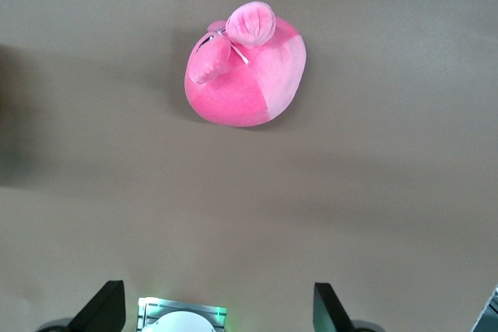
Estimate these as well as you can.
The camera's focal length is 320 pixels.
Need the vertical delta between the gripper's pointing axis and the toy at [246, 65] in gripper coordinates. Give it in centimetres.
I'd say 16.5 cm up.

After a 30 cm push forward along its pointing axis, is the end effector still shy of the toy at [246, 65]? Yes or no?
No

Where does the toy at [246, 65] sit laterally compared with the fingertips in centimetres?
I'd say 1.6 cm to the right.

